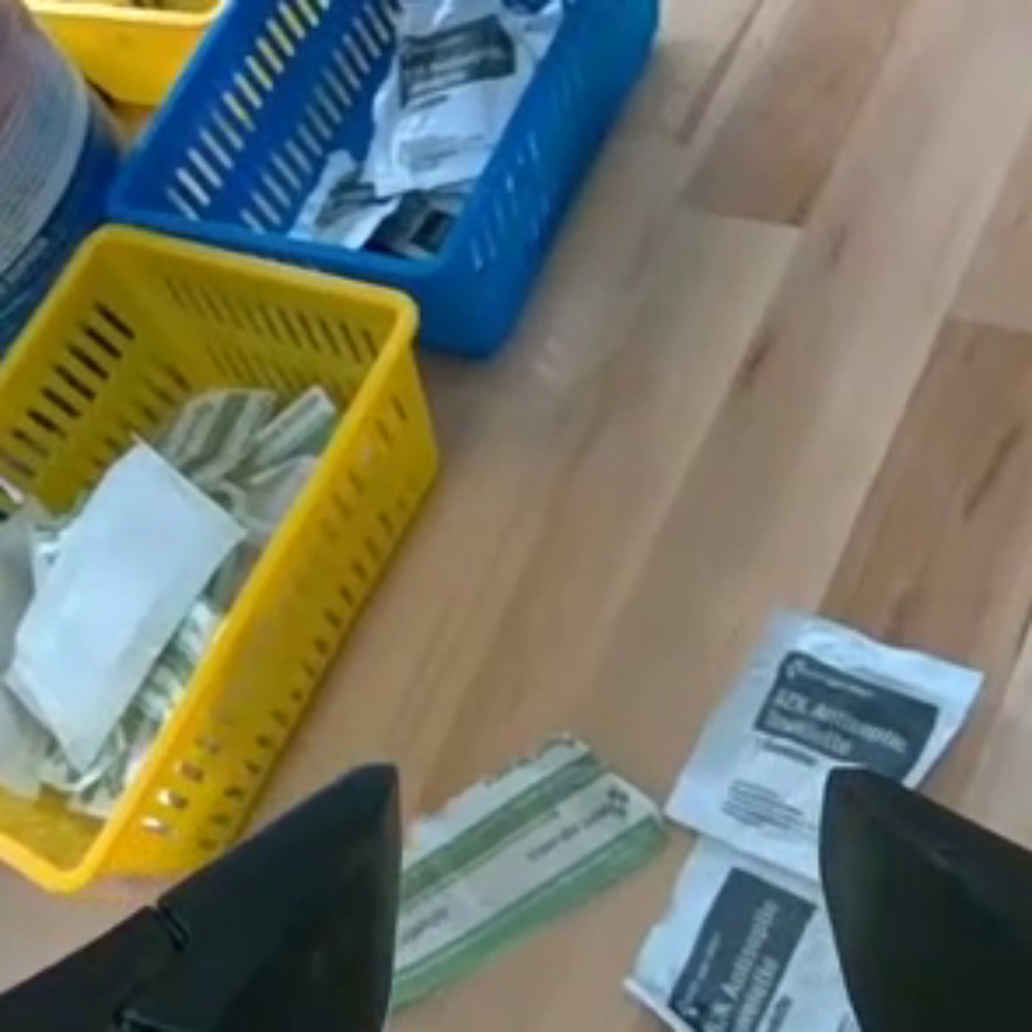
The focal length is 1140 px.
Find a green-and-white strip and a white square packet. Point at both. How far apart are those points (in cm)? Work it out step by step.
Green-and-white strip: pixel (554, 827), depth ≈ 25.8 cm
White square packet: pixel (841, 701), depth ≈ 24.8 cm
Offset across the image ≈ 6.9 cm
Depth offset = 25.8 - 24.8 = 1.0 cm
Total distance = √(offset across the image² + depth offset²) = √(6.9² + 1.0²) = 7.0 cm
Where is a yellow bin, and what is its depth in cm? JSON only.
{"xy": [173, 316], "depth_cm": 32.2}
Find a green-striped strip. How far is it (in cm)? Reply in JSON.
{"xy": [638, 841], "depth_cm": 25.4}
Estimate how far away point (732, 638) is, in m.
0.266
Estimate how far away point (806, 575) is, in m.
0.266
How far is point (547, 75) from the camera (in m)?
0.276
